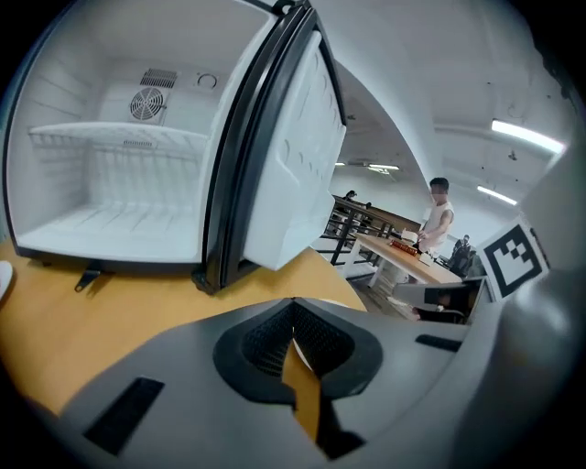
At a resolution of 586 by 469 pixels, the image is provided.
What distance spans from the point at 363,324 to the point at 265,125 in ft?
0.614

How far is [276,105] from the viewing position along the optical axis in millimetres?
124

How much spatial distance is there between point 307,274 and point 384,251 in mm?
859

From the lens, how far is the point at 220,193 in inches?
5.42

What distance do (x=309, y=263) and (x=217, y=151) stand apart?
1.129 ft

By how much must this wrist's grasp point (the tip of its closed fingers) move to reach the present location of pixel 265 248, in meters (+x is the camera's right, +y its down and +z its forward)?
(-0.040, -0.030, 0.067)

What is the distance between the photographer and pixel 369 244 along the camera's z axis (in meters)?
1.017

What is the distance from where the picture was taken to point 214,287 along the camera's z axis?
0.172 metres

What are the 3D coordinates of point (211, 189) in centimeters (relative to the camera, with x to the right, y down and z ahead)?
(-9.7, -5.2, 15.5)

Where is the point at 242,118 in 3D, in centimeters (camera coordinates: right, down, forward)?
(-4.9, -11.6, 11.5)

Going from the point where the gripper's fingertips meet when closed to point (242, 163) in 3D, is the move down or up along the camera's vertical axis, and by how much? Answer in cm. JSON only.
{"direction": "up", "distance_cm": 12.2}

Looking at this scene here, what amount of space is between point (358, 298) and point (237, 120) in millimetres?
398

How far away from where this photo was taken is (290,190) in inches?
6.07

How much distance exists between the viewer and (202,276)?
18.2 centimetres

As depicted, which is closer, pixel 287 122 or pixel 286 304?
pixel 286 304

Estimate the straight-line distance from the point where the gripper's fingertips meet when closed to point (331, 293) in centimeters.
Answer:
21.9

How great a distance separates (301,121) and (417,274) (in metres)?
1.004

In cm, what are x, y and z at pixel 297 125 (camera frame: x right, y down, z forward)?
(1.1, -16.2, 18.4)

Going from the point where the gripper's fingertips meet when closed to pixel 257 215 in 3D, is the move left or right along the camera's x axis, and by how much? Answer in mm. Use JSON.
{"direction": "left", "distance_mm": 48}

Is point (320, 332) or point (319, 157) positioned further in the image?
point (319, 157)

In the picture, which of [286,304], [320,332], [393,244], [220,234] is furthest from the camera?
[393,244]

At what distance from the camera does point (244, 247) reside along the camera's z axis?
0.178m

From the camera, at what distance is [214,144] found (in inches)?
5.53

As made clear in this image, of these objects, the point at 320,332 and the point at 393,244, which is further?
the point at 393,244

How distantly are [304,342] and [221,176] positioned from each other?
17.4 centimetres

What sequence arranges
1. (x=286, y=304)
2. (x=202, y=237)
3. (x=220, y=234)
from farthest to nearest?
(x=202, y=237) > (x=220, y=234) > (x=286, y=304)

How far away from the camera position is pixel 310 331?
0.082m
